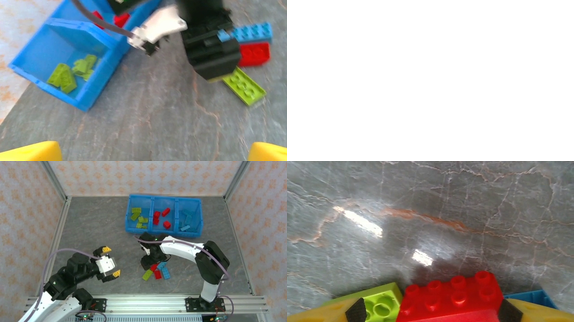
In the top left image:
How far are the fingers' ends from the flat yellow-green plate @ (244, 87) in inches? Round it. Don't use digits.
ten inches

